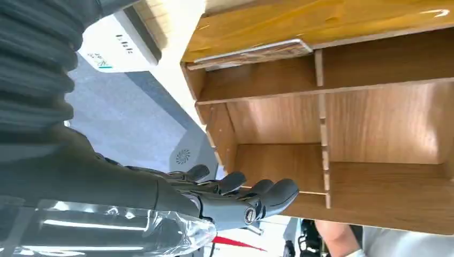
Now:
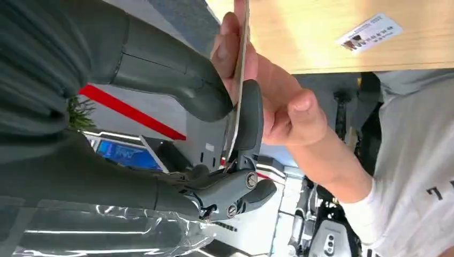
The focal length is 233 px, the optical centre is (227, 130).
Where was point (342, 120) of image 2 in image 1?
hidden
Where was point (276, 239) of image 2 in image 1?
out of view
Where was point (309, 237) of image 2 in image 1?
out of view
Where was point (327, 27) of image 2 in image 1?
hidden
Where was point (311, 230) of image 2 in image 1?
out of view
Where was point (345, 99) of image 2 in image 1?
hidden
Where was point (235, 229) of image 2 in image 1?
out of view
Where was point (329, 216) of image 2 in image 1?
out of view
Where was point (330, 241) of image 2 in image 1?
out of view
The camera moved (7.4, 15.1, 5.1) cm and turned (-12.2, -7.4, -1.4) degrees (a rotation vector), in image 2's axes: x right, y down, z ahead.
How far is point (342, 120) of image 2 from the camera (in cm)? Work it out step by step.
Match in image 1: hidden, so can't triangulate
Estimated depth ≈ 194.3 cm
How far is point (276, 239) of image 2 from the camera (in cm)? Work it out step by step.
Match in image 1: out of view, so can't triangulate
Estimated depth ≈ 532.5 cm
